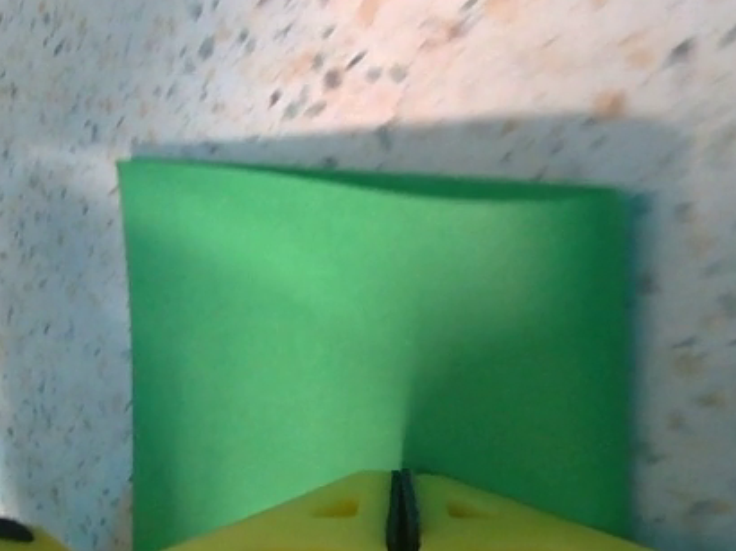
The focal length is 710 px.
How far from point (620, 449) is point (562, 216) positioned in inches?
1.03

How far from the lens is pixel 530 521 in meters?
0.075

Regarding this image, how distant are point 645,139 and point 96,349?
0.116 m

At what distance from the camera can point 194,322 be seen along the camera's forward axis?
123 mm

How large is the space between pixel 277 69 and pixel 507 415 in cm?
6.1

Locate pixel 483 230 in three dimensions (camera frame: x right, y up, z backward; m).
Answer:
(0.014, 0.005, -0.082)

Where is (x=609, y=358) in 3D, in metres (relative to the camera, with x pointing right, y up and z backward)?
(0.026, -0.009, -0.076)

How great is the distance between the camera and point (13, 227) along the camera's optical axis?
0.165 meters

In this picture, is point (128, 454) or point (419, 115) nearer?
point (419, 115)

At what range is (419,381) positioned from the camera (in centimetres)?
9.1

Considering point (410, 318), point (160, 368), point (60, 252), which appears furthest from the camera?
point (60, 252)

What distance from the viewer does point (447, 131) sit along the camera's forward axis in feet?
0.288

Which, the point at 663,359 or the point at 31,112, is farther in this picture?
the point at 31,112

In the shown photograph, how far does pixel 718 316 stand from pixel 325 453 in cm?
5.9

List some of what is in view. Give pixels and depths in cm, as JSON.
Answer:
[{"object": "paper", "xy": [372, 311], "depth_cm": 9.5}]

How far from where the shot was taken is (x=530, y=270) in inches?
3.09

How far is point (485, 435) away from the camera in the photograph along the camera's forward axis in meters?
0.086

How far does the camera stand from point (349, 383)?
0.100 metres
